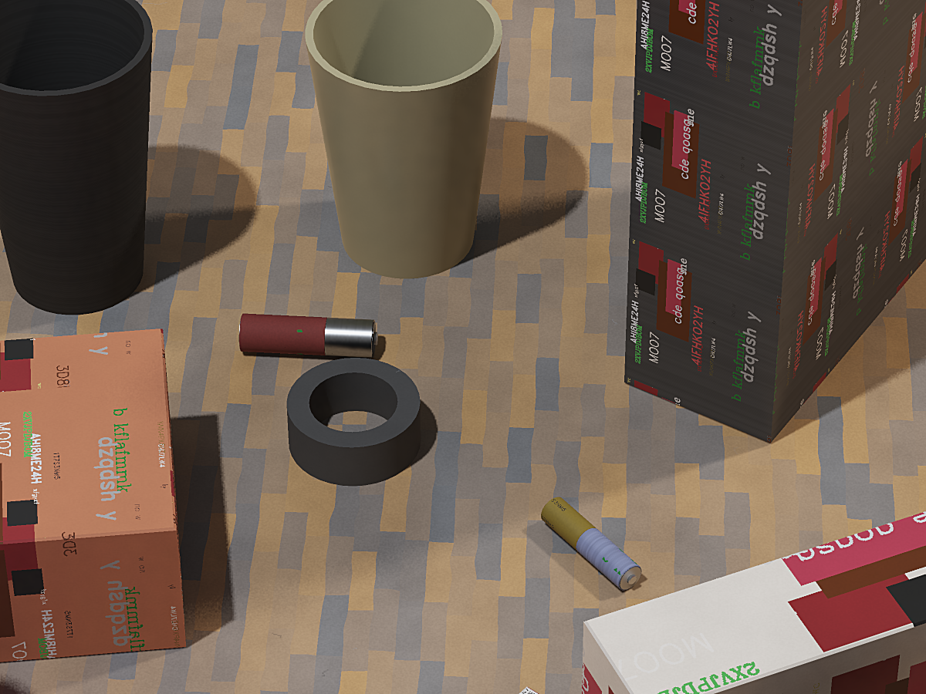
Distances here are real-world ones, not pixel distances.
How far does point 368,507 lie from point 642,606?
0.133 meters

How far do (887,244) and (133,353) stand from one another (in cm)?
28.8

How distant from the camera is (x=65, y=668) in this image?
1192 mm

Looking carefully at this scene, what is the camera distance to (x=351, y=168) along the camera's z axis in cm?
131.1

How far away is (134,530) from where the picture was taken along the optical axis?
1.161 meters

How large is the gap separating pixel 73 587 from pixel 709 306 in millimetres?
250

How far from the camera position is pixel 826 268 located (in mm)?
1257

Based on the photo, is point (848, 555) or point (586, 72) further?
point (586, 72)

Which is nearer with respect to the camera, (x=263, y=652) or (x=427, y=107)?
(x=263, y=652)

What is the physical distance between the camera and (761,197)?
120.5 cm

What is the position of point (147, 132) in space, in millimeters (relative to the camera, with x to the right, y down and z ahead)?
(-117, -80, 1298)

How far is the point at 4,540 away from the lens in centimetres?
115.7

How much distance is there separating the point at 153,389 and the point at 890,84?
0.926 feet

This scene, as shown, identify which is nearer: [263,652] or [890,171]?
[263,652]

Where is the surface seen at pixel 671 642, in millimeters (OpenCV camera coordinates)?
(68, 97, 1148)

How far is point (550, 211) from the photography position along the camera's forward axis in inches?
54.17

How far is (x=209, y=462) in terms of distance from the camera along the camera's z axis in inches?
49.96
